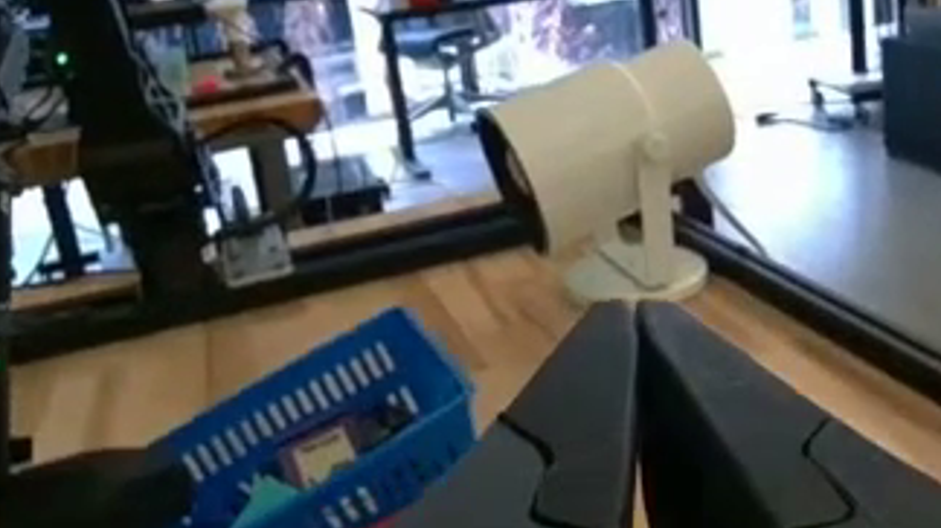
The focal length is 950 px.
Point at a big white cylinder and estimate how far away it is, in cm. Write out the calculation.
Position in the image: (567, 129)
Endpoints: (500, 189), (724, 93)
Span in the image = sqrt((724 - 500)**2 + (189 - 93)**2) = 244 px
True span ~ 16.3 cm
Distance = focal length * true span / span in the image = 950 * 16.3 / 244 = 63.5 cm
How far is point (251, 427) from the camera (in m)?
0.429
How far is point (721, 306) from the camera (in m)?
0.626
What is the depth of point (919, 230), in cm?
293.9
